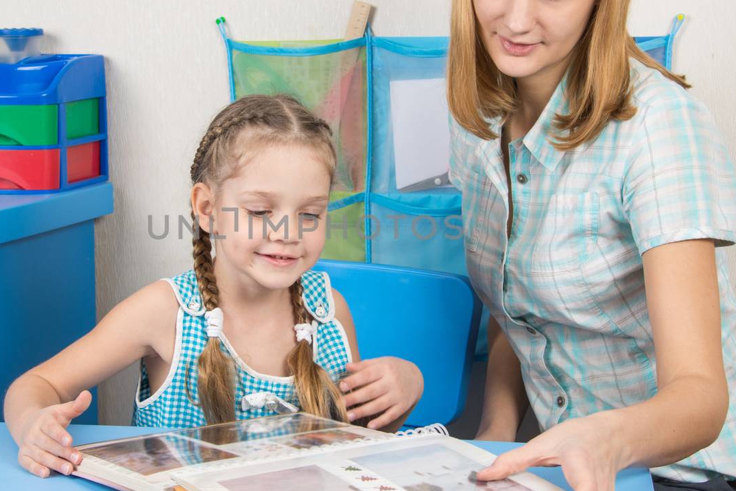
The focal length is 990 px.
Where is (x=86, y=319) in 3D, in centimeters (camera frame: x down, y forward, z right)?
(13, 172, -49)

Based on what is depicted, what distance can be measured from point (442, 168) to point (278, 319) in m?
0.49

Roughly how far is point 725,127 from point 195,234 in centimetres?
86

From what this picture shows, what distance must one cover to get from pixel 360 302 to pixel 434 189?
26cm

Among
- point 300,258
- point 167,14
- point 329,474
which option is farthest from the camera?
point 167,14

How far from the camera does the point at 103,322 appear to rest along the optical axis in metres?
1.17

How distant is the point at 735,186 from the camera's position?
115 cm

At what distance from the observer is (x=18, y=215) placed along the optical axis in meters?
1.46

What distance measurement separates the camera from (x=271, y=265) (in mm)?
1159

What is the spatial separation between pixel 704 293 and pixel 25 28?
1246 millimetres

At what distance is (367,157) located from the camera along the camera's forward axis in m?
1.64

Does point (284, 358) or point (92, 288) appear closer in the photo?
point (284, 358)

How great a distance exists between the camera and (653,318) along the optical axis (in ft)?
3.54

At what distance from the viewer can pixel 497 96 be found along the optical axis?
130 cm

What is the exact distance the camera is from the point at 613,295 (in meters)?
1.23

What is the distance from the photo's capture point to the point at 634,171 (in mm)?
1144

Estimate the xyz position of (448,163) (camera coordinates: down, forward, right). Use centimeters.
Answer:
(-13, 161, 13)

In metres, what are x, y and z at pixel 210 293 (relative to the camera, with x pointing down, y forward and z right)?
(0.06, 1.23, -0.20)

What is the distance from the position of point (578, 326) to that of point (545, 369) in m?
0.09

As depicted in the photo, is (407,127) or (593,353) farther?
(407,127)

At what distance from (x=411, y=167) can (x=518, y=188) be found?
1.21 ft

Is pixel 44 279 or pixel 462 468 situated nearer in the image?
pixel 462 468

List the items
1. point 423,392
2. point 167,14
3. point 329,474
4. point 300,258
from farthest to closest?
point 167,14, point 423,392, point 300,258, point 329,474
